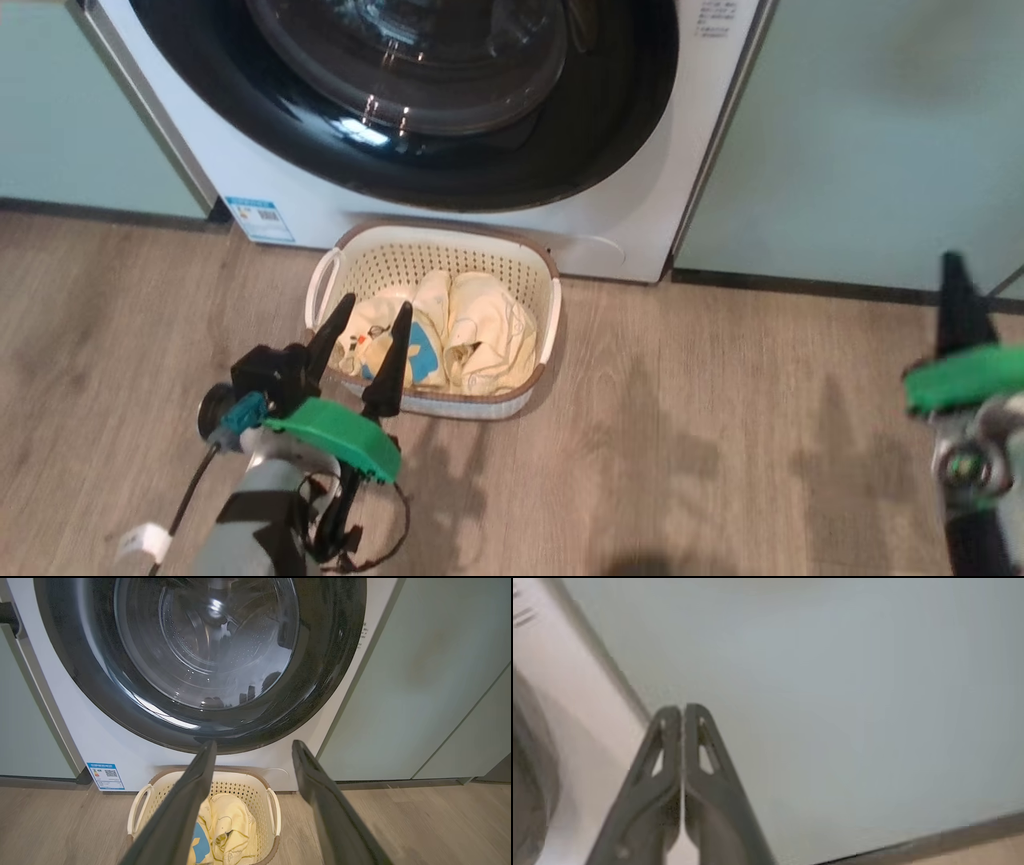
From where this photo was taken, how far away is point (813, 799) (cm)? Digits only.
49.0
Give me the depth of point (755, 606). [cm] Digits only.
32.2
How much distance separates the camera from point (793, 683) (cm)? Digits only.
37.8
